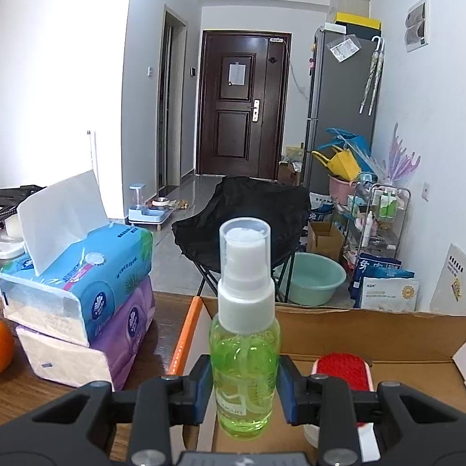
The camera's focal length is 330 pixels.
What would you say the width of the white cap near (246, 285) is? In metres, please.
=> The breadth of the white cap near (246, 285) is about 0.017 m.
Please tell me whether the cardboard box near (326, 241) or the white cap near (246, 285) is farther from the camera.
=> Looking at the cardboard box near (326, 241) and the white cap near (246, 285), the one further back is the cardboard box.
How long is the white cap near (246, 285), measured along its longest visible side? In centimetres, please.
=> The longest visible dimension of the white cap near (246, 285) is 4.1 cm.
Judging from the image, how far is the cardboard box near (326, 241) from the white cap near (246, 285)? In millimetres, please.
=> The Euclidean distance from the cardboard box near (326, 241) to the white cap near (246, 285) measures 2004 mm.
